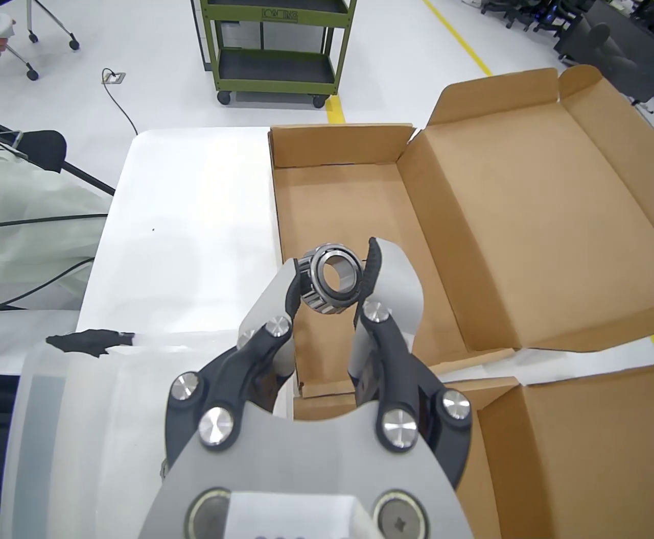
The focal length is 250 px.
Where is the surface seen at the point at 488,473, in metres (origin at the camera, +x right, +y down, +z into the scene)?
(0.165, 0.210, 0.218)

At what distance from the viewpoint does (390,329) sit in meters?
0.080

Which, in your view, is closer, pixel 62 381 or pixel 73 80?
pixel 62 381

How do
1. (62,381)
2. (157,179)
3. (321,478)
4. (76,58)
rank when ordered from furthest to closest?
(76,58)
(157,179)
(62,381)
(321,478)

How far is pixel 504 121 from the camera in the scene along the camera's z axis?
1.028 feet

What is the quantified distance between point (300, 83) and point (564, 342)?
4.668ft

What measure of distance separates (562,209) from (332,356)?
0.306m

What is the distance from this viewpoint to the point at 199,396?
68 millimetres

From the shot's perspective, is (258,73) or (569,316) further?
(258,73)

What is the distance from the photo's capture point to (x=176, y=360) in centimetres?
25.3

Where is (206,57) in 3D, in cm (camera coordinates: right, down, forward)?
(-65.7, -117.5, 134.9)

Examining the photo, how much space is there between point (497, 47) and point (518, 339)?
2902 mm

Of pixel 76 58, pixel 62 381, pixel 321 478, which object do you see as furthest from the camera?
pixel 76 58

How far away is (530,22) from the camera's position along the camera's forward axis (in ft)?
7.303

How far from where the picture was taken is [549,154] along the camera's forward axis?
282 millimetres

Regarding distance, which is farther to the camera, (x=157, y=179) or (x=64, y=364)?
(x=157, y=179)

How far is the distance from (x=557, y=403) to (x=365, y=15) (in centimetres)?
273.4

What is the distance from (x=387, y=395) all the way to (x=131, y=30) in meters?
2.564

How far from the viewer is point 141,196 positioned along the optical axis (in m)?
0.334

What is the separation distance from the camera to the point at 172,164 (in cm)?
36.1

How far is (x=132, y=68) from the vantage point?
4.414 ft

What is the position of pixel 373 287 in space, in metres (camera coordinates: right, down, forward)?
(0.021, 0.011, 0.097)

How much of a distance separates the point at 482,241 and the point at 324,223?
0.189 metres
